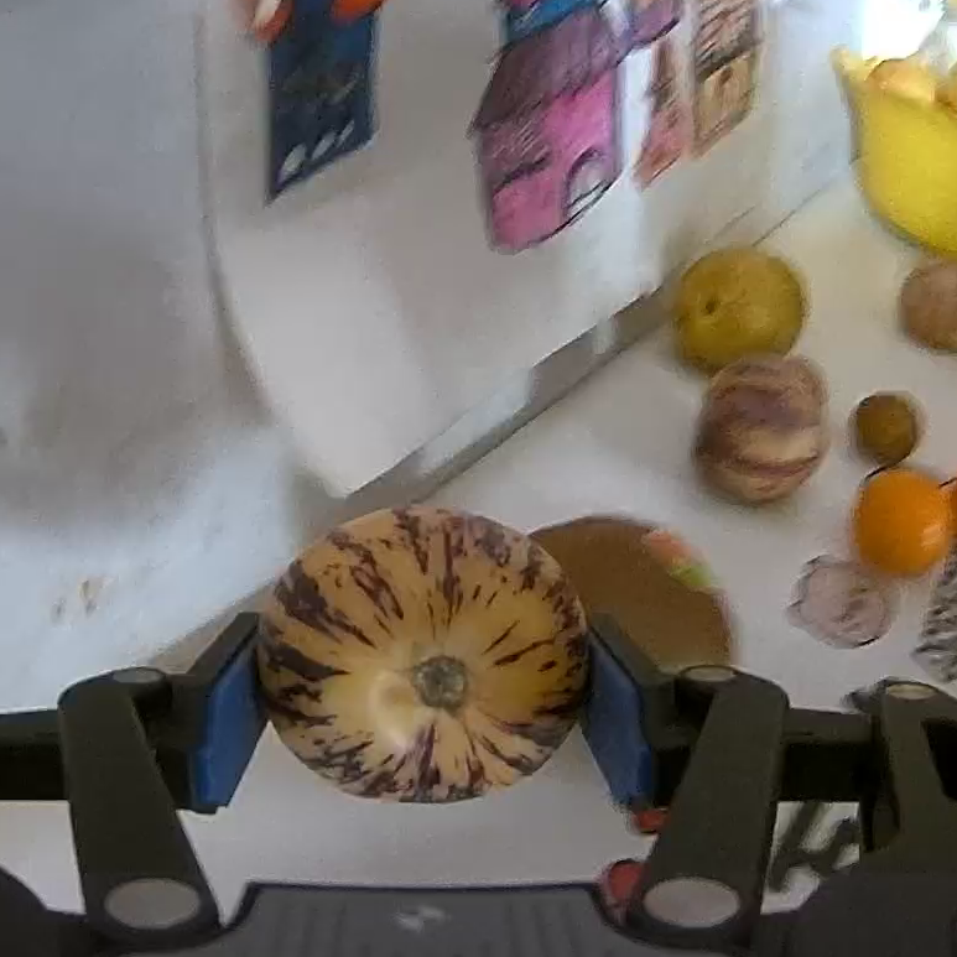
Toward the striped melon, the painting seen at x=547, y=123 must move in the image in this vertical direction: down.
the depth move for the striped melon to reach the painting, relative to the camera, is farther
